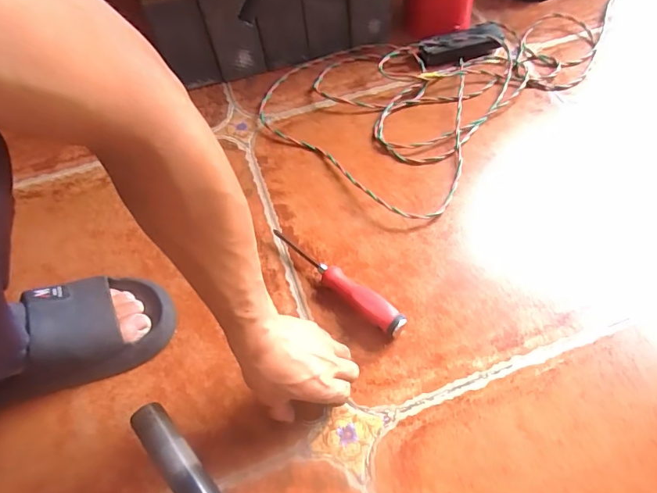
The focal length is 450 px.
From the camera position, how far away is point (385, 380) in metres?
0.484

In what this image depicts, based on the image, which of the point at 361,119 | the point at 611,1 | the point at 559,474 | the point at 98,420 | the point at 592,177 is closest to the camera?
the point at 559,474

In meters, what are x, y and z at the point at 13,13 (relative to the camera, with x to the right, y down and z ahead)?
(-0.126, -0.094, 0.196)

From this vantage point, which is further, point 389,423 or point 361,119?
point 361,119

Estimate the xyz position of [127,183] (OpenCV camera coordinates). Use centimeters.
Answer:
(-12.1, -3.8, 28.9)

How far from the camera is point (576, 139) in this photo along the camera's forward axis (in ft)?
2.146

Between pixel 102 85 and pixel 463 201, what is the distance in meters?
0.478

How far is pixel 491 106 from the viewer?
69.0 cm

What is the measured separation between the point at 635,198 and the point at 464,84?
312mm

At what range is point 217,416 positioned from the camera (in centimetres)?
48.4

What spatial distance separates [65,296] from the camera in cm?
50.8

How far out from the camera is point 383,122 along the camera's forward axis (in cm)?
69.9

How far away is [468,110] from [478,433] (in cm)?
48.3

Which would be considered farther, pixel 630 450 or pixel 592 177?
pixel 592 177

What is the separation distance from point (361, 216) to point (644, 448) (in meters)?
0.411

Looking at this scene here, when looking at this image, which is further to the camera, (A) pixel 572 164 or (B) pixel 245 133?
(B) pixel 245 133

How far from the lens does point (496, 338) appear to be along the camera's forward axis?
0.495 meters

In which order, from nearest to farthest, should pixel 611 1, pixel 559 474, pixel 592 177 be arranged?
pixel 559 474 → pixel 592 177 → pixel 611 1

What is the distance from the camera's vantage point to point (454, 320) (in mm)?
513

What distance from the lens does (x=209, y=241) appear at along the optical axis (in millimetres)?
327

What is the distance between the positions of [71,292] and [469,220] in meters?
0.482

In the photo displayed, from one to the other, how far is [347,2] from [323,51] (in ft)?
0.334

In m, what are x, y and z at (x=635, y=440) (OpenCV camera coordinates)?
(0.308, 0.194, 0.419)
